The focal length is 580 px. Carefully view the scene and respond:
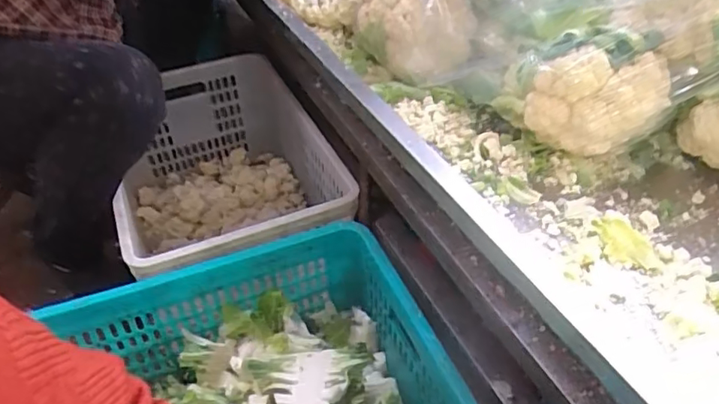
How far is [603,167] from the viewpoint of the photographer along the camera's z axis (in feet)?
2.44

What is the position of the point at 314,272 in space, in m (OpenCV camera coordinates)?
(-0.065, 0.102, 0.848)

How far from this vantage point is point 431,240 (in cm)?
66.1

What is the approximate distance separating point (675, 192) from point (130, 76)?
705 millimetres

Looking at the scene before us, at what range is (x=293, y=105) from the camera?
111.6 cm

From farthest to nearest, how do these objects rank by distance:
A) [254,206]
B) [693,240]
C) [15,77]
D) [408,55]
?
[254,206] > [408,55] > [15,77] > [693,240]

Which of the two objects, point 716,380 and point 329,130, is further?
point 329,130

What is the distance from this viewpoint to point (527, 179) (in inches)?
28.99

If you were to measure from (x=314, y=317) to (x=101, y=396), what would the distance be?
617 millimetres

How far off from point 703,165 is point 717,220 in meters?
0.11

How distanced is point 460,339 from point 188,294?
1.169 ft

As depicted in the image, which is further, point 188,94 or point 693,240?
point 188,94

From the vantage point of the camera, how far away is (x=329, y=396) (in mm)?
697

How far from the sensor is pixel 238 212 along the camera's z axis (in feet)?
3.58

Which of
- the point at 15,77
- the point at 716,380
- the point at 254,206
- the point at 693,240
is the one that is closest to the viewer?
the point at 716,380

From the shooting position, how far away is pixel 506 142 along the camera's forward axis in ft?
2.52

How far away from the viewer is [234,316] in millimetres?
810

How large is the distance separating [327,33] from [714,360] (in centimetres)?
68.4

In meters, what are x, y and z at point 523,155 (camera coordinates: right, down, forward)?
(0.213, -0.060, 0.759)

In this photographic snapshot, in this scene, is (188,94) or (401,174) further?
(188,94)

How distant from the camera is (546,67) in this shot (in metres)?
0.68

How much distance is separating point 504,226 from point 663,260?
172mm

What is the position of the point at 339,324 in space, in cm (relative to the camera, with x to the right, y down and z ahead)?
(-3.0, 18.4, 87.7)
